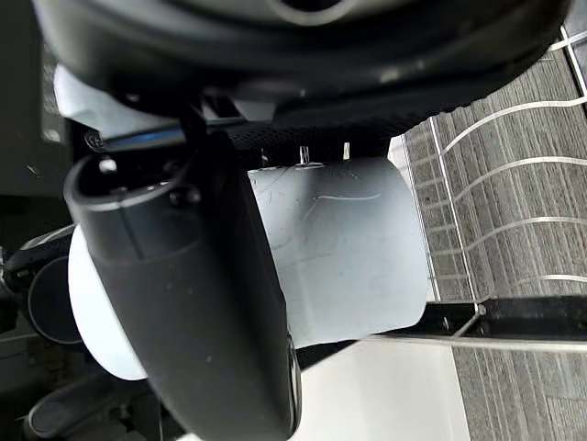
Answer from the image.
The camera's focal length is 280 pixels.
Prompt: Of pixel (471, 413) and pixel (288, 314), which sits deeper in the scene?
Response: pixel (471, 413)

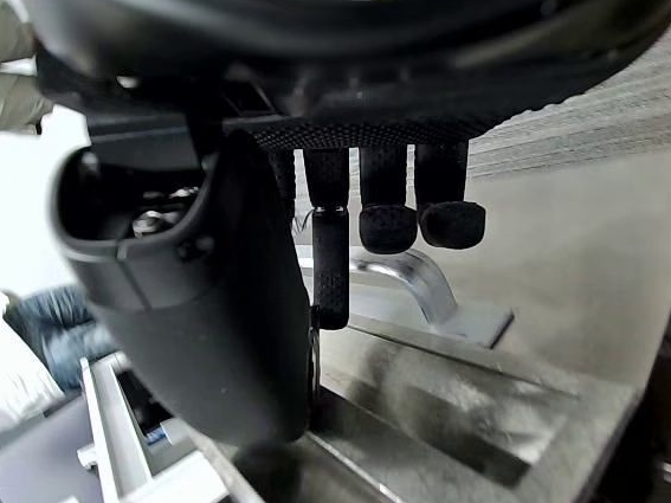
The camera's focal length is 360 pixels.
Prompt: Of pixel (527, 407) and pixel (232, 130), which sits deeper in the scene?
Response: pixel (527, 407)

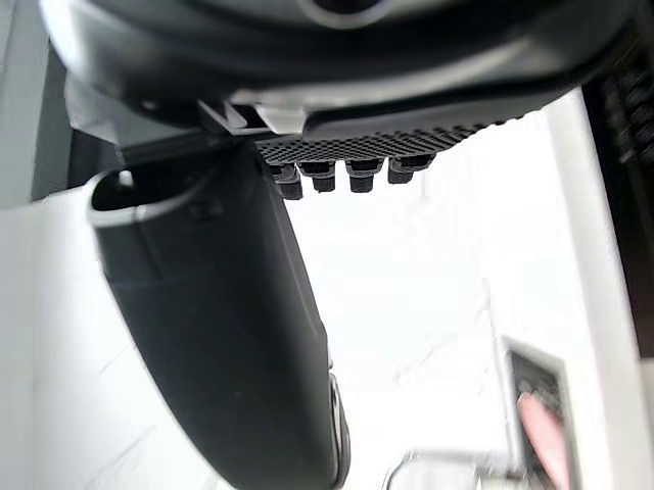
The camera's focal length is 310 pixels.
Prompt: Of pixel (337, 415) and pixel (199, 320), which sits deeper in the scene?
Response: pixel (337, 415)

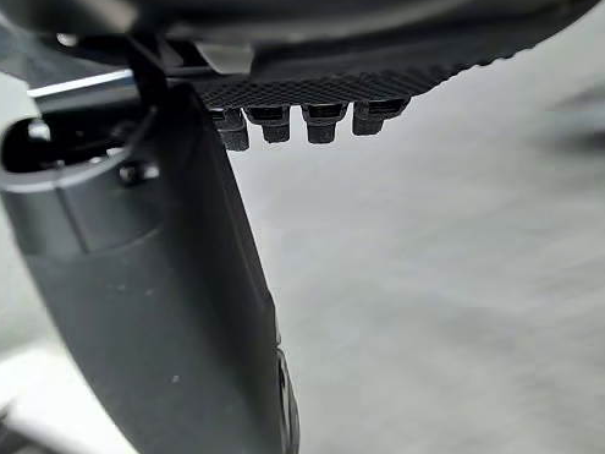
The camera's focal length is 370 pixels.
Prompt: Of pixel (219, 450) and pixel (128, 138), which sits deeper in the scene?
Response: pixel (219, 450)

